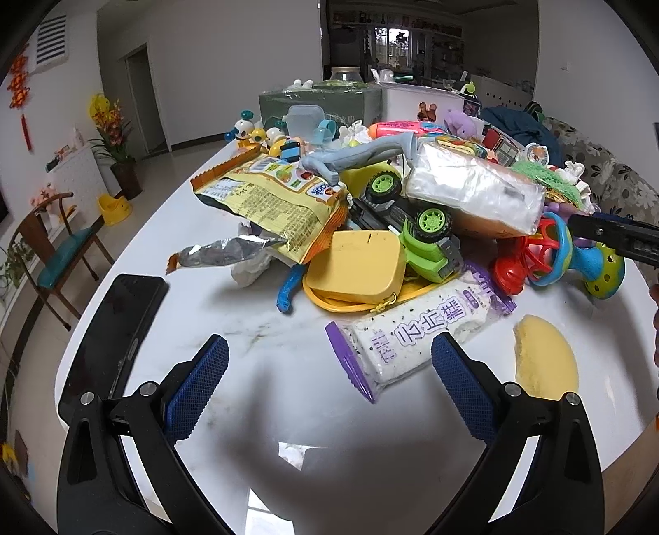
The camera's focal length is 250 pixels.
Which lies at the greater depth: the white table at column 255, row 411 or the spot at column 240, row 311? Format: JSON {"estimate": "spot at column 240, row 311"}
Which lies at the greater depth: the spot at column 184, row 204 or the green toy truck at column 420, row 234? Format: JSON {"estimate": "spot at column 184, row 204"}
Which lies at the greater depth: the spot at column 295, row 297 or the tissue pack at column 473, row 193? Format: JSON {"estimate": "spot at column 295, row 297"}
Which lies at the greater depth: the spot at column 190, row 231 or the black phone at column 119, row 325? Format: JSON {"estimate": "spot at column 190, row 231"}
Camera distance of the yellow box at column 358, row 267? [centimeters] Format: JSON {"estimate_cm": 15.5}
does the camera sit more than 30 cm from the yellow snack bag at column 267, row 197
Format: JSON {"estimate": false}
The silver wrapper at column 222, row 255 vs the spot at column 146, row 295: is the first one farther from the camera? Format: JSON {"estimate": false}
